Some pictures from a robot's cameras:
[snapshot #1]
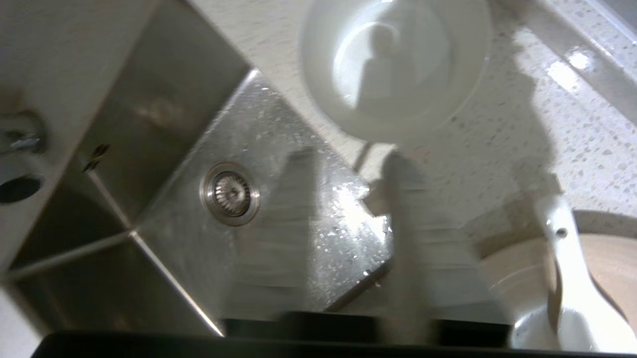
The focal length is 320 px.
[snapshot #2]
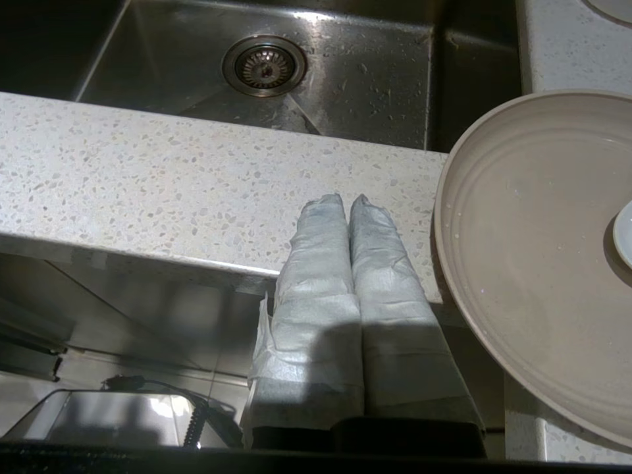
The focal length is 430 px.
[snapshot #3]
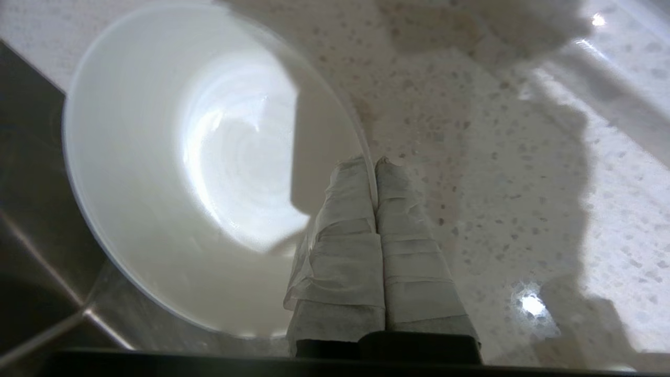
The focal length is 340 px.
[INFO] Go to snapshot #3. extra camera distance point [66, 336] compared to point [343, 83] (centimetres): 34.3
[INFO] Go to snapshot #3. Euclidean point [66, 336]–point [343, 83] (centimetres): 58.4
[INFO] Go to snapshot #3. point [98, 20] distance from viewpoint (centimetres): 17.6
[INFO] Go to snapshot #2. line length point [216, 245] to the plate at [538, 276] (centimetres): 17.6
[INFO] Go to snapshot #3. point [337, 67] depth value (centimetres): 14.5
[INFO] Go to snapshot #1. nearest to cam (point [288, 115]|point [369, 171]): point [369, 171]
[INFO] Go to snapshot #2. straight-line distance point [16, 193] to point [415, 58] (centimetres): 52.8
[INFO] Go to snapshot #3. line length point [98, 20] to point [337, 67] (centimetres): 13.3
